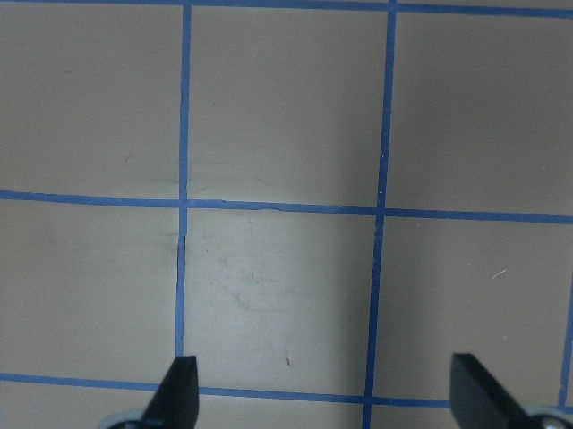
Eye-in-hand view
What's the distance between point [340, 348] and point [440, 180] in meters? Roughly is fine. 0.24 metres
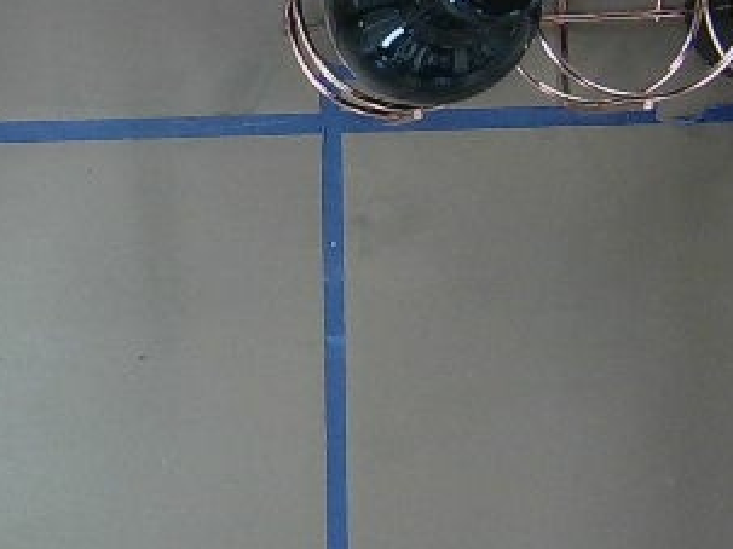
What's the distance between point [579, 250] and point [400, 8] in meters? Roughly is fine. 0.23 metres
